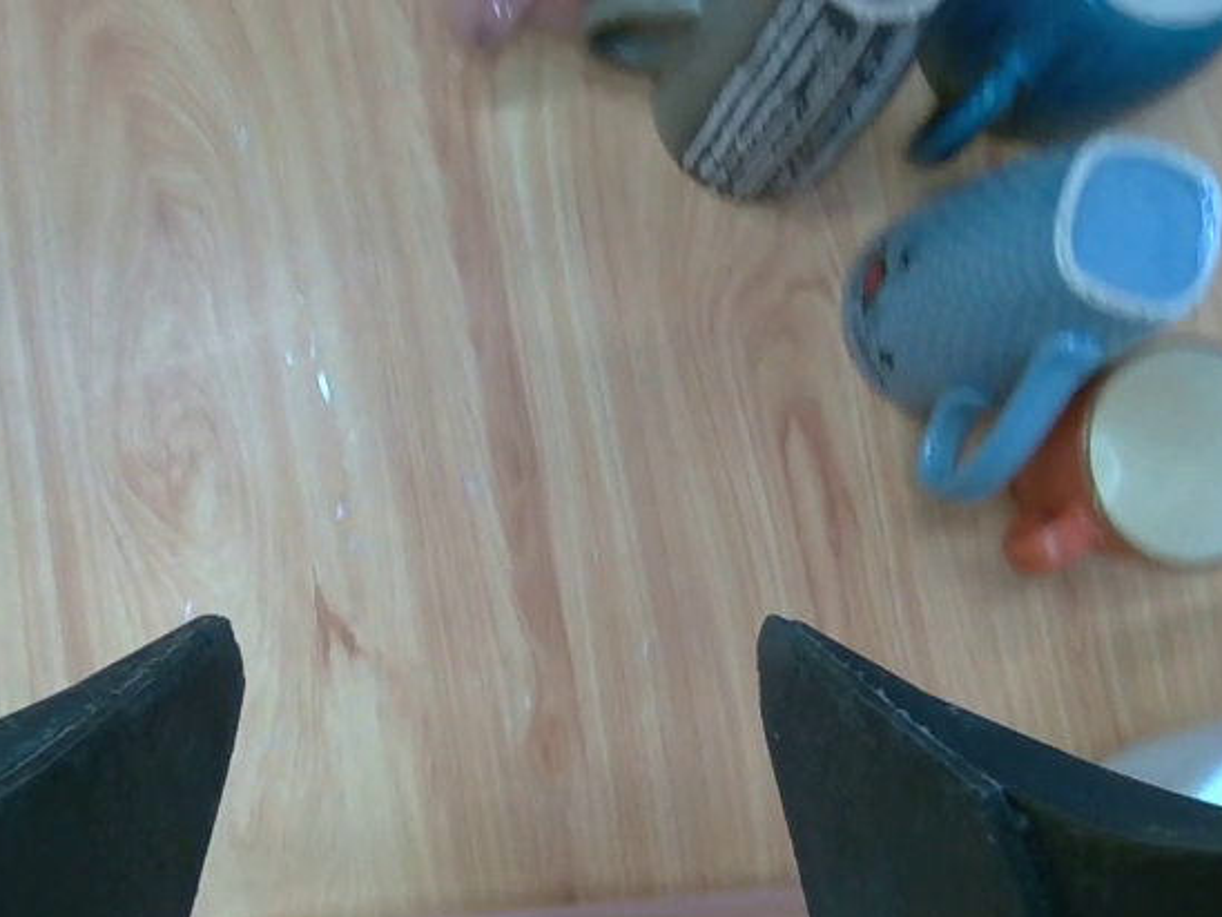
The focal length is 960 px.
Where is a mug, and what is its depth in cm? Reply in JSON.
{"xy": [1051, 262], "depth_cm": 22.7}
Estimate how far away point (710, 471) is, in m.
0.305
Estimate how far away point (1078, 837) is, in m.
0.067
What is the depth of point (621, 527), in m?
0.302
